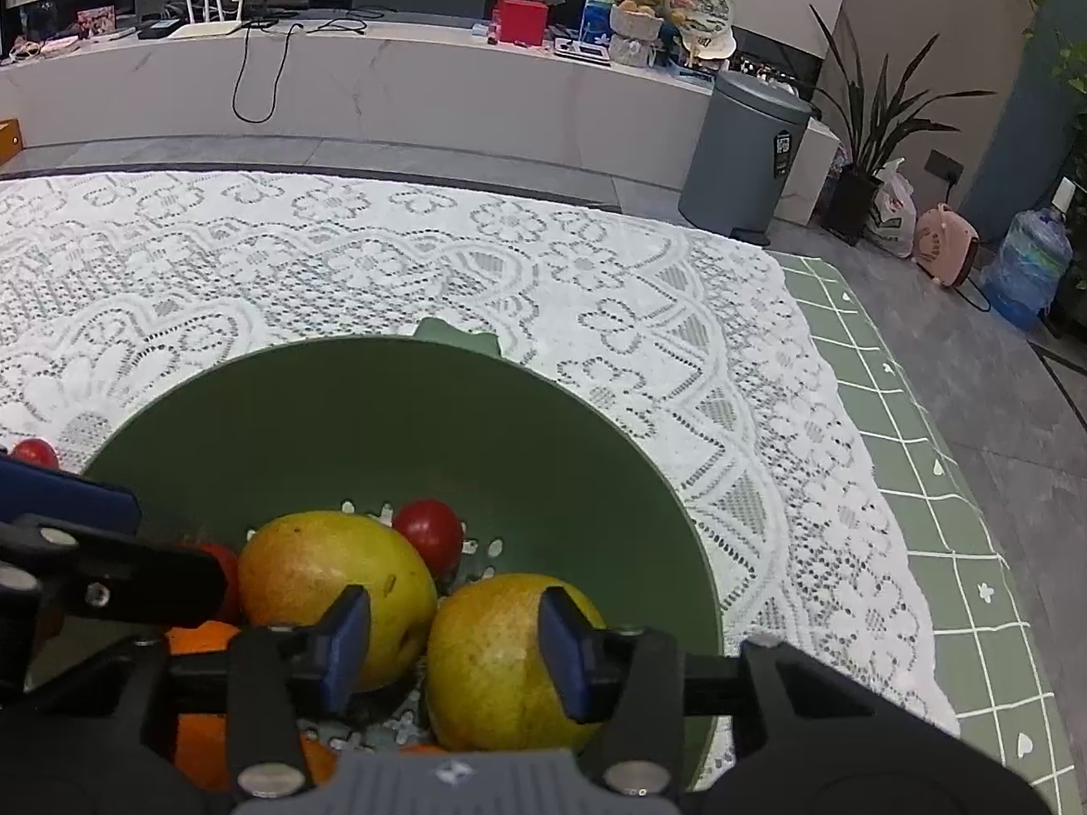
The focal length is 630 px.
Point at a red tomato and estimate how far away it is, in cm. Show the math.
Location: (430, 524)
Endpoints: (410, 503), (459, 563)
Size in pixels = √((459 − 410)² + (563 − 503)²) = 77 px
Real size ≈ 3.0 cm
Distance = focal length × real size / size in pixels = 630 × 3.0 / 77 = 24.5 cm
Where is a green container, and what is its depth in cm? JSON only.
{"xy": [379, 423], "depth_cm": 23.7}
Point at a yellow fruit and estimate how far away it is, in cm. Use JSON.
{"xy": [490, 690], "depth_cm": 16.6}
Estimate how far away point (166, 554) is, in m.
0.123
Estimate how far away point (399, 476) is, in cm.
24.9
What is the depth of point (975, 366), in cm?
125.0
